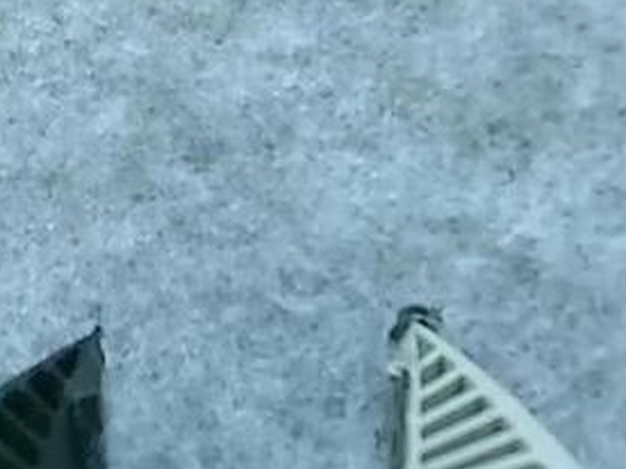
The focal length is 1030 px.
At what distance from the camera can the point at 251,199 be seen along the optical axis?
5.35 inches

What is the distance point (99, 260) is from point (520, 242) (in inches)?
2.12

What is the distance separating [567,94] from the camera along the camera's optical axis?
13.5 centimetres

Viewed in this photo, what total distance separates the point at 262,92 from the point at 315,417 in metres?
0.04

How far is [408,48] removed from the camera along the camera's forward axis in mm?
138

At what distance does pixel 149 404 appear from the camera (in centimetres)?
13.2

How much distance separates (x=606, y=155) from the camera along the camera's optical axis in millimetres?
133

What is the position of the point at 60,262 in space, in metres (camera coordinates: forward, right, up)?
(0.136, -0.034, -0.004)

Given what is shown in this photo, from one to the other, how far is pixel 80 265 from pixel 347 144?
0.04m

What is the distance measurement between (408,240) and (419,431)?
0.03 meters

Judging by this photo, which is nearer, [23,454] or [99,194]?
[23,454]

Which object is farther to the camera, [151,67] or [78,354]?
[151,67]

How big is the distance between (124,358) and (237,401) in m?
0.02

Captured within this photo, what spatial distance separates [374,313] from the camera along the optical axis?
132 mm

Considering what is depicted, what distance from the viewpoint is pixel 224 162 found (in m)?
0.14

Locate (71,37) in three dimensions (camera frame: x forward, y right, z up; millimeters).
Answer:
(142, -34, 28)

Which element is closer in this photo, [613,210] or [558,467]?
[558,467]

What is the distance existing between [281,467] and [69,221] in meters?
0.04

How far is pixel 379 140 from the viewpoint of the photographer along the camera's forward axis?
136 mm

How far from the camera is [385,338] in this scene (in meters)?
0.13

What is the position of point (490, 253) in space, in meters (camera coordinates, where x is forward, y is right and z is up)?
(0.132, 0.022, -0.002)
